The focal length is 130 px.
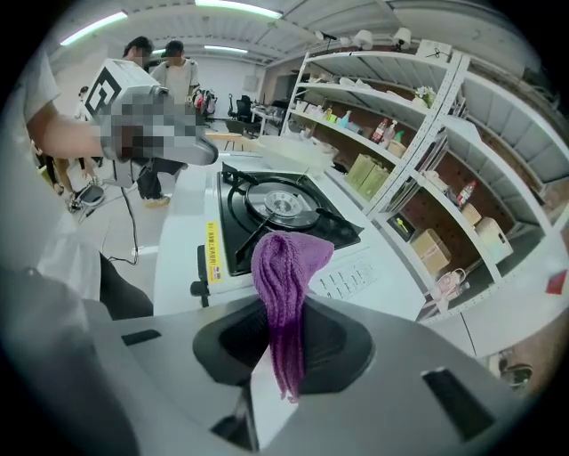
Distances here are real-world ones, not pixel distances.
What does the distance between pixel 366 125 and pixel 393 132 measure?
0.85 m

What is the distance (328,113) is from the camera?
1.20 meters

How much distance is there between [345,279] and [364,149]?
77.37 inches

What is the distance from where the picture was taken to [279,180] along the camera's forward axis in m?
0.27

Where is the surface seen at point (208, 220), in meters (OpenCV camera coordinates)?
(-0.099, -0.010, 0.160)

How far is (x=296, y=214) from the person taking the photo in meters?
0.21

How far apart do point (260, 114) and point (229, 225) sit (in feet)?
12.74

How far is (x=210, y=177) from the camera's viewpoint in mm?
223

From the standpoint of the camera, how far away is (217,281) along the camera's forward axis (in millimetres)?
116

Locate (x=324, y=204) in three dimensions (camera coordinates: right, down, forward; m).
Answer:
(0.077, -0.046, 0.253)

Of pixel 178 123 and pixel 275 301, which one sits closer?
pixel 275 301

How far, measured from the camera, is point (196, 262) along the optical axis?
0.20m

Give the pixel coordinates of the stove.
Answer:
(233, 227)

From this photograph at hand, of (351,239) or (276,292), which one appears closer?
(276,292)

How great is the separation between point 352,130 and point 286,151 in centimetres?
98.2

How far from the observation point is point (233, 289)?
11.6 cm

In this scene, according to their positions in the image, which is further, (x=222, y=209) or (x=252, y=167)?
(x=252, y=167)

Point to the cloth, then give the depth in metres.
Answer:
[283,267], 0.086 metres

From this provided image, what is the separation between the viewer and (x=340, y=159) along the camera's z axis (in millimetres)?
1740
